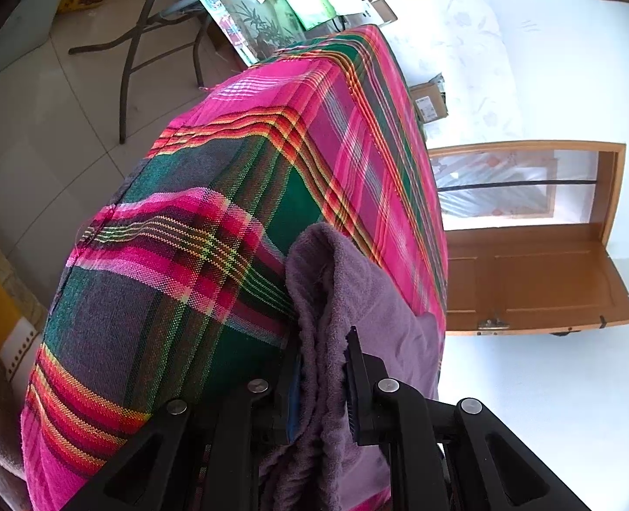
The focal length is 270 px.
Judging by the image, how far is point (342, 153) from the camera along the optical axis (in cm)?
17.8

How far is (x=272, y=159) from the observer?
0.111 m

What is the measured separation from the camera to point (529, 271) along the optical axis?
4.373ft

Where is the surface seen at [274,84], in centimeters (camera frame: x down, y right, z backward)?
(-10.9, -2.7, -14.5)

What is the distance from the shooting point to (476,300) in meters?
1.377

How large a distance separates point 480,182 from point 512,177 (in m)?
0.266

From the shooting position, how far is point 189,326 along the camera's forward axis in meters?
0.077

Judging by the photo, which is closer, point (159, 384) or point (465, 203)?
point (159, 384)

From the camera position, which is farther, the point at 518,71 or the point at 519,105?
the point at 519,105

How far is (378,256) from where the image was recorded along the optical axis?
22.8 centimetres

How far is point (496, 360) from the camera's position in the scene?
1.287 m

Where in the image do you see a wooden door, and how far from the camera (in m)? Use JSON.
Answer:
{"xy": [533, 278], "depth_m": 1.280}

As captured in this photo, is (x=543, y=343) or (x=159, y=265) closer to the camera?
(x=159, y=265)

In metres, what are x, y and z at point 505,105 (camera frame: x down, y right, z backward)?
(-0.826, 1.012, -1.000)

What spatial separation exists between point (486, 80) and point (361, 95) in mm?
1356

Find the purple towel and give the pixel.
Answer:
(363,313)

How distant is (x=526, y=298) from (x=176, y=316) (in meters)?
1.719

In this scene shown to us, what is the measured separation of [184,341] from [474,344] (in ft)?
5.918

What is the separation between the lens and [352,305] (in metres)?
0.117
